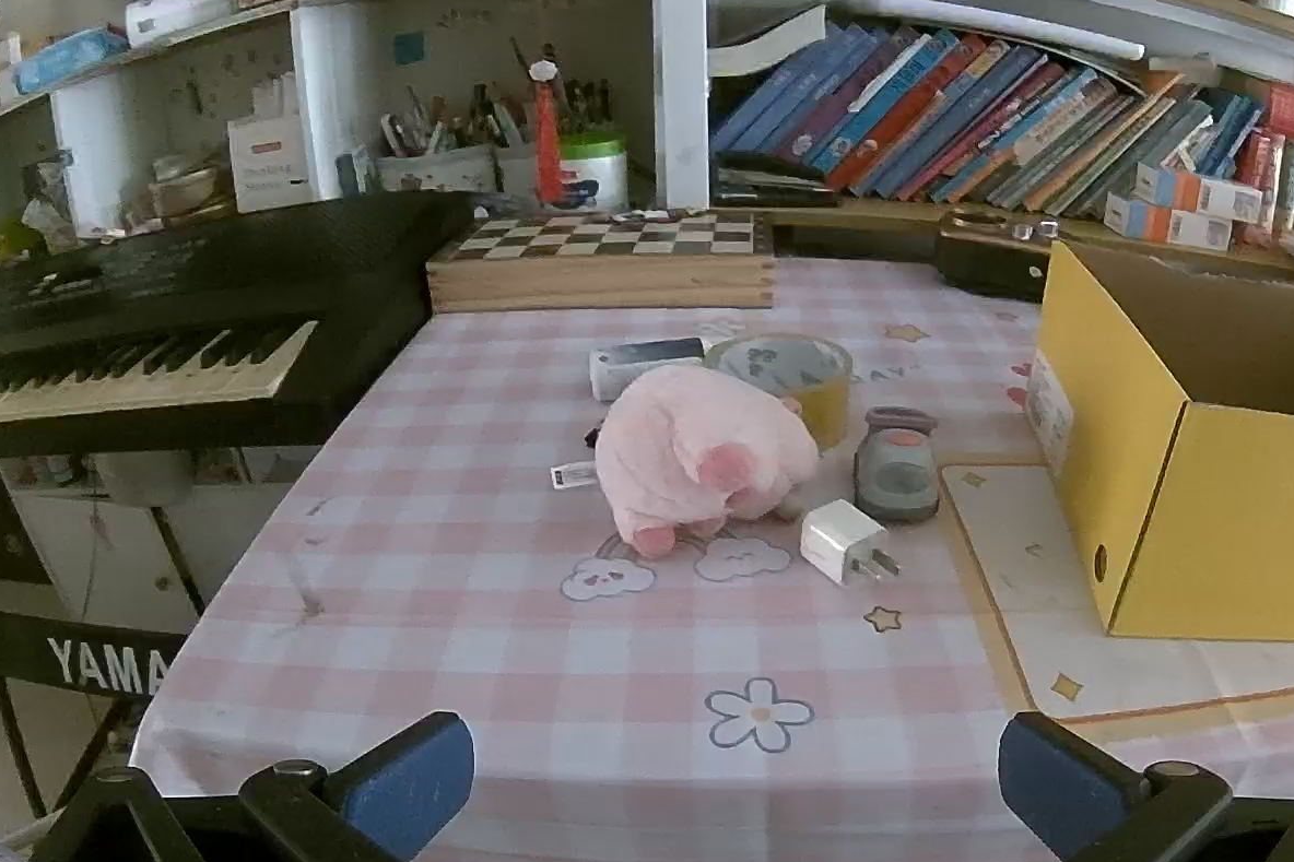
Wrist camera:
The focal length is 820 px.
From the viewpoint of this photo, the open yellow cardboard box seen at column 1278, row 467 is 27.5 cm away.
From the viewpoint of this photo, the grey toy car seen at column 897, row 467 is 39.0 cm away.
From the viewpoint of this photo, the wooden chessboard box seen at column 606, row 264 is 62.1 cm away.
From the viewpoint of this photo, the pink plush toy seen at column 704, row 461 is 33.7 cm away.
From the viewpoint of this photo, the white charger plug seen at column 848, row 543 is 35.5 cm away.
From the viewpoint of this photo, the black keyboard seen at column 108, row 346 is 59.9 cm away.
